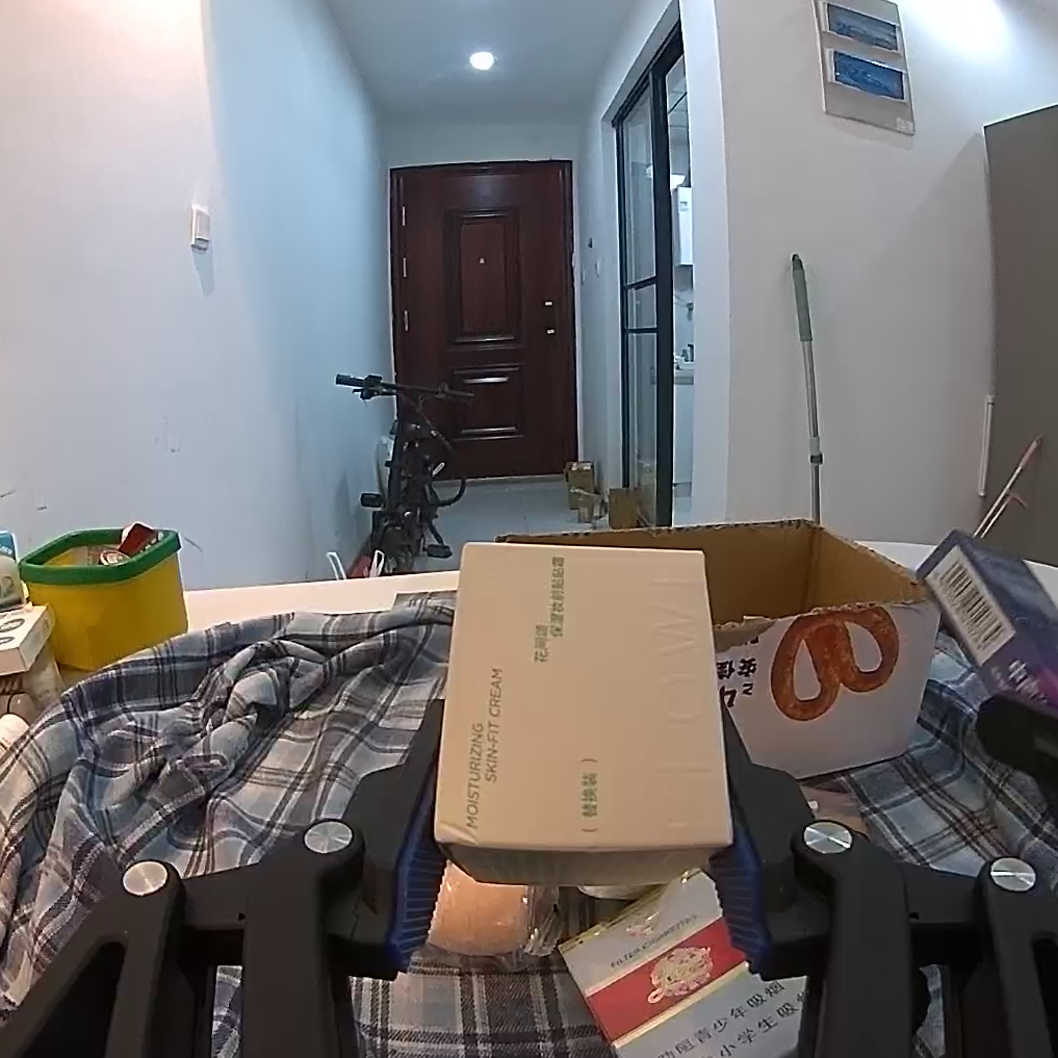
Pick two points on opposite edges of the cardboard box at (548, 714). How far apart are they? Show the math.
True size ~ 4.0 cm
Endpoints: (444, 711), (719, 720)
Apparent size = sqrt((719 - 444)**2 + (720 - 711)**2) = 275 px
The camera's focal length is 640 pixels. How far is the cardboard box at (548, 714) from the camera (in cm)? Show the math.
Distance from the camera = focal length * true size / apparent size = 640 * 4.0 / 275 = 9.3 cm
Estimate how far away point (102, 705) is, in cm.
28.2
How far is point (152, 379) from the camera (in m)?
0.968
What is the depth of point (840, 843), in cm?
7.3
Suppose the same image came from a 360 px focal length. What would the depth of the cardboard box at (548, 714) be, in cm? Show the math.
Distance from the camera = focal length * true size / apparent size = 360 * 4.0 / 275 = 5.2 cm
